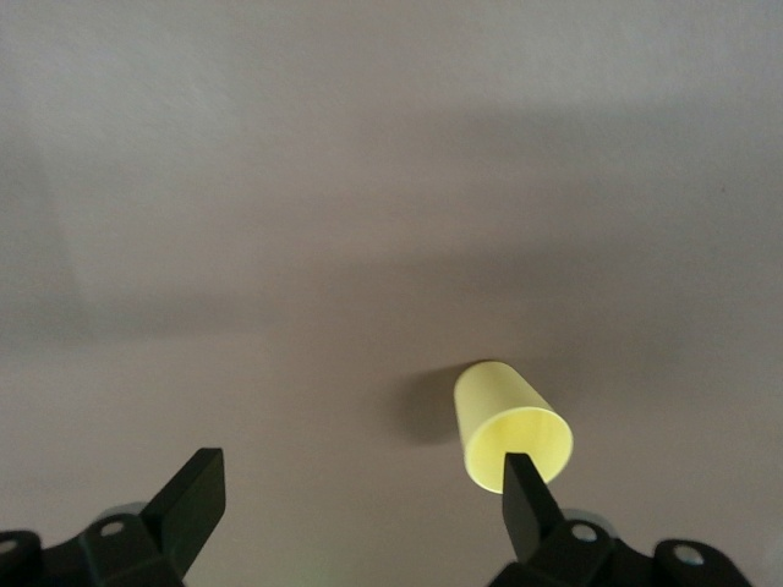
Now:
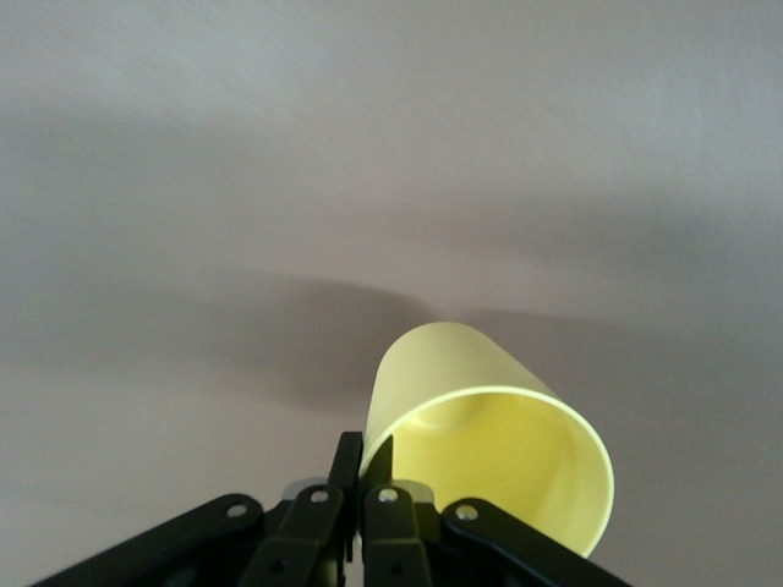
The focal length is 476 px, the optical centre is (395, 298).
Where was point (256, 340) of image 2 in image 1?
[297, 345]
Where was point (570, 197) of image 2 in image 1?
[485, 202]
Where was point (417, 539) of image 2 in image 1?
on the gripper
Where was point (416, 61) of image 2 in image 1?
[367, 139]
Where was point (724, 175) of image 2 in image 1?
[576, 167]
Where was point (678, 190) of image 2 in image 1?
[550, 182]
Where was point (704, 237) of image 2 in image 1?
[573, 207]
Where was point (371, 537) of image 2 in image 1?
on the gripper
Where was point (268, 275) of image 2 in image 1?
[297, 299]
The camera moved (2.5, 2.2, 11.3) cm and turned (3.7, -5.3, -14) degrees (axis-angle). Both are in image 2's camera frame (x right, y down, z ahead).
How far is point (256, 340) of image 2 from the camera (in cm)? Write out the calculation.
Same point in image 1: (297, 345)
Lens distortion: small
With the camera's turn undone = (297, 345) rotated by (-3.7, 5.3, 14) degrees = (329, 355)
Parallax in x = 329 − 256 = 73 px
Pixels from centre = 329 − 395 = -66 px
Depth = (focal length × move right − pixels from centre × move ahead) / parallax = (476 × 2.5 − (-66) × 11.3) / 73 = (1190 − (-745.8)) / 73 = 1935.8 / 73 = 26.5 cm
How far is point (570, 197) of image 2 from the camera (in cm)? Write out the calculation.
Same point in image 1: (485, 202)
Lens distortion: small
With the camera's turn undone = (485, 202) rotated by (-3.7, 5.3, 14) degrees = (547, 262)
Parallax in y = 262 − 197 = 65 px
Pixels from centre = 262 − 298 = -36 px
Depth = (focal length × move down − pixels from centre × move ahead) / parallax = (476 × 2.2 − (-36) × 11.3) / 65 = (1047.2 − (-406.8)) / 65 = 1454 / 65 = 22.4 cm
